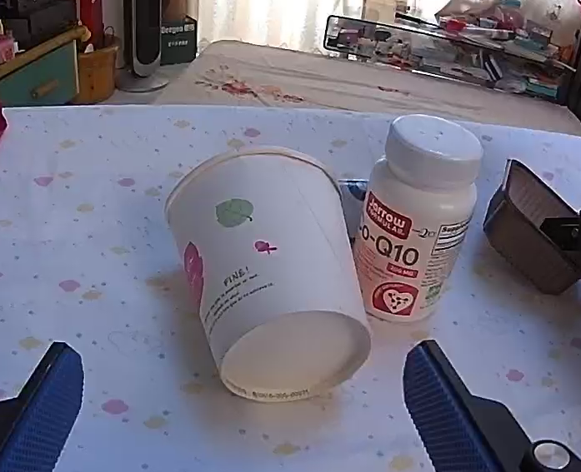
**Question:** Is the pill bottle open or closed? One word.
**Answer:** Closed

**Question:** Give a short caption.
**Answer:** Paper cup and supplement bottle on table

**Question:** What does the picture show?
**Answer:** A gripper reaches toward an upside-down paper cup beside a white Co-Q10 supplement bottle on a speckled tabletop, with a dark tray to the right.

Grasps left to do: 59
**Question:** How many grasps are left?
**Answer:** There are 59 grasps left to do.

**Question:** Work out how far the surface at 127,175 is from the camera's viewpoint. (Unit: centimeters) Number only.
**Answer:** 28.1

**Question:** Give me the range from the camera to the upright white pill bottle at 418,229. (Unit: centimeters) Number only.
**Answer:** 19.6

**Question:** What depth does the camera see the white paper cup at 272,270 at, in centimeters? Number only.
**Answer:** 16.6

